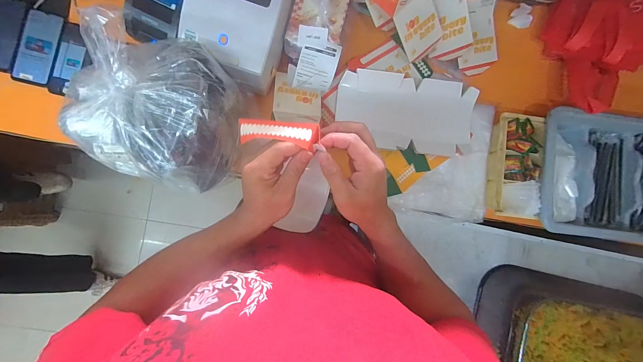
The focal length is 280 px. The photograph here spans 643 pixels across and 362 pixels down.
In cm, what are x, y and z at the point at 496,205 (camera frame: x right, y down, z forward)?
(40.2, 5.6, 65.2)

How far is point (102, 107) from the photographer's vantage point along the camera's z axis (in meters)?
0.442

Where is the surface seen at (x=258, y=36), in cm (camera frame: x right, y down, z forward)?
(-11.9, -27.3, 53.5)

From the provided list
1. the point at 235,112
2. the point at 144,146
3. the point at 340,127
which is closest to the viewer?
the point at 340,127

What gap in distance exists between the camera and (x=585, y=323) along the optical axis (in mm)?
654

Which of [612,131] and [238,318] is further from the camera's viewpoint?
[612,131]

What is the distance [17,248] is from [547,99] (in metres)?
2.147

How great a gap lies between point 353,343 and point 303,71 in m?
0.515

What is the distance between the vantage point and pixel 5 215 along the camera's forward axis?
1.234 m

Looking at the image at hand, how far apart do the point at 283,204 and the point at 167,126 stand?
0.235 metres

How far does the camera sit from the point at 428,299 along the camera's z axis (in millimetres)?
408

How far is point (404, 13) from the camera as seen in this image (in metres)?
0.607

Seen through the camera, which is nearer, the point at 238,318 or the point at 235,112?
the point at 238,318

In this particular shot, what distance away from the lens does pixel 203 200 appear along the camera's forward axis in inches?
55.38

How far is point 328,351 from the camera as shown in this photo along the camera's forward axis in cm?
23.2

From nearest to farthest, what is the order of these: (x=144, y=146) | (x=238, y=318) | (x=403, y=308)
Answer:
(x=238, y=318) < (x=403, y=308) < (x=144, y=146)

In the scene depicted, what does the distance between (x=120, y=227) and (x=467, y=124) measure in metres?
1.606

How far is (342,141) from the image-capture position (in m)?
0.336

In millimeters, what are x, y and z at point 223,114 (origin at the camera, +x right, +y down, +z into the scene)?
(-164, -112, 478)

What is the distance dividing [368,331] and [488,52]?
0.734m

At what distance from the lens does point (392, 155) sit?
671mm

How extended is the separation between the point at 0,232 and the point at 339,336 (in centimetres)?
176.4

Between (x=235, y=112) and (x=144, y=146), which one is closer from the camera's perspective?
(x=144, y=146)
